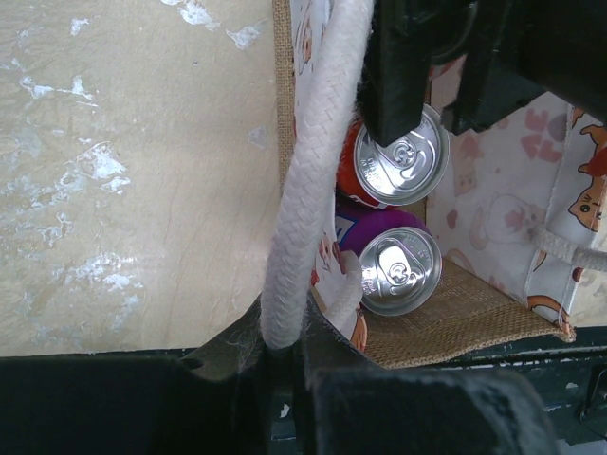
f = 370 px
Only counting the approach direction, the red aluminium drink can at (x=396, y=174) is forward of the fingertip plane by 6.8 centimetres.
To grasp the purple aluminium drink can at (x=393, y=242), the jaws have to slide right.
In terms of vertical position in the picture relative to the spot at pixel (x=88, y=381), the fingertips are further up.
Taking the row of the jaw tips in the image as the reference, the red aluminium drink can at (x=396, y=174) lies above it.
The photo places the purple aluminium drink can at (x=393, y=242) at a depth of 20.3 centimetres.
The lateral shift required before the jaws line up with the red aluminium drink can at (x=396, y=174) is 5.4 centimetres to the right.
